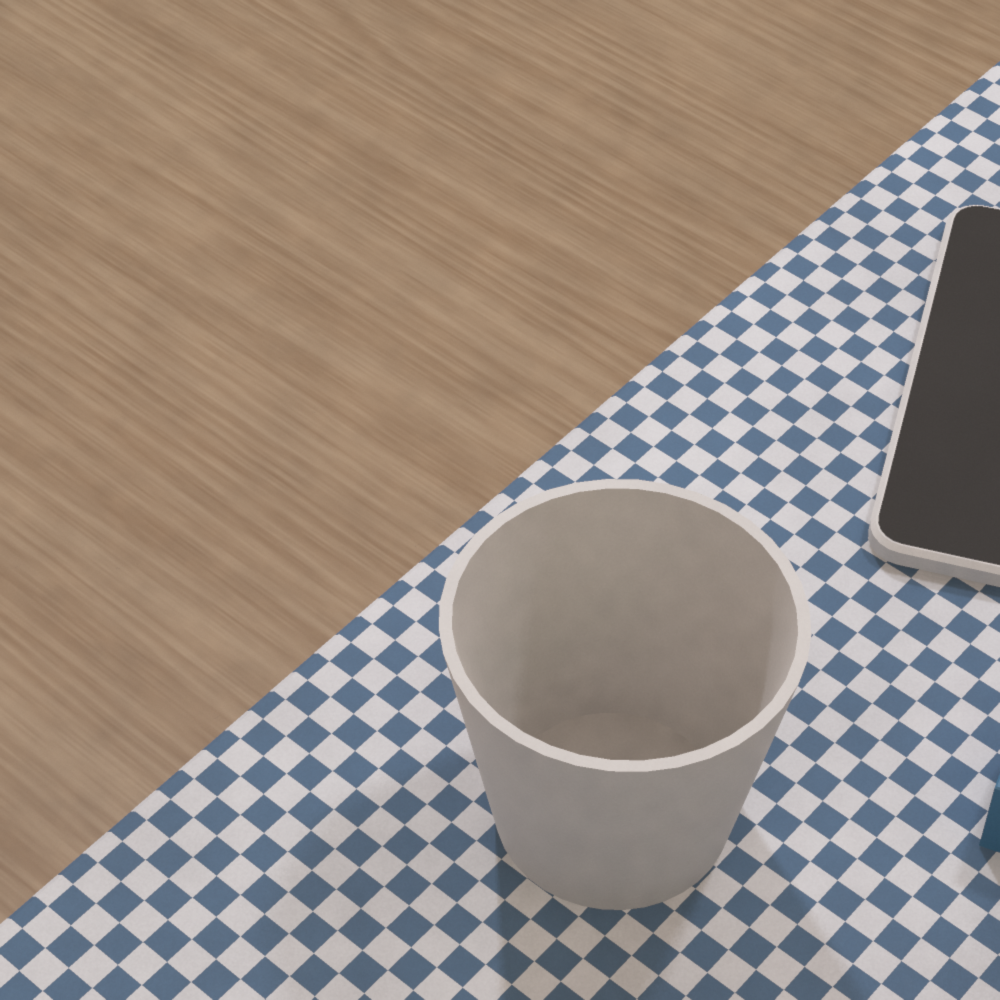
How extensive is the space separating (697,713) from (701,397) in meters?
0.126

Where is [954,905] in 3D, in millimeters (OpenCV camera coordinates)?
(112, 100, 608)

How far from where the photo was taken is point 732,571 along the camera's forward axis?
23.44 inches

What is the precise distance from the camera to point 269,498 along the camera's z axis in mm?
1828

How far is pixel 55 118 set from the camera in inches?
83.12

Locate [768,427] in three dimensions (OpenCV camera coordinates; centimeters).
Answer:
(7.8, -2.1, 71.3)

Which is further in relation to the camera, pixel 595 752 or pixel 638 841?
pixel 595 752

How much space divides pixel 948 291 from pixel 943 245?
0.021m

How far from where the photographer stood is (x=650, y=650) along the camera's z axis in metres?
0.625

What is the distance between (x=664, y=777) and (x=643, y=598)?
0.080 meters

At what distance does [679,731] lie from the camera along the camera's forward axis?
0.636 meters

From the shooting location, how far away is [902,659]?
65.8cm

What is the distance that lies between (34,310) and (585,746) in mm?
1397

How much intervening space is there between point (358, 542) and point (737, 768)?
125.2 cm

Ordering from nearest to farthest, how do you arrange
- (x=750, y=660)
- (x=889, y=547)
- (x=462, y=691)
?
(x=462, y=691), (x=750, y=660), (x=889, y=547)

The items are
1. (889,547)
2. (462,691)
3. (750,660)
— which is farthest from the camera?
(889,547)

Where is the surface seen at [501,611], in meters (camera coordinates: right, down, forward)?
(0.000, 0.027, 0.601)

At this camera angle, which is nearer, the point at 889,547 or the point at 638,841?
the point at 638,841

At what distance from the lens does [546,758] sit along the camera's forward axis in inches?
21.40

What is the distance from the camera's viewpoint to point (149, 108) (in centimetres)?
212.0

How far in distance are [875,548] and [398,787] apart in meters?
0.151

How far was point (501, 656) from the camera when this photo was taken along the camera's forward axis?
60.8 centimetres

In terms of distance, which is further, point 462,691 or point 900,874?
point 900,874
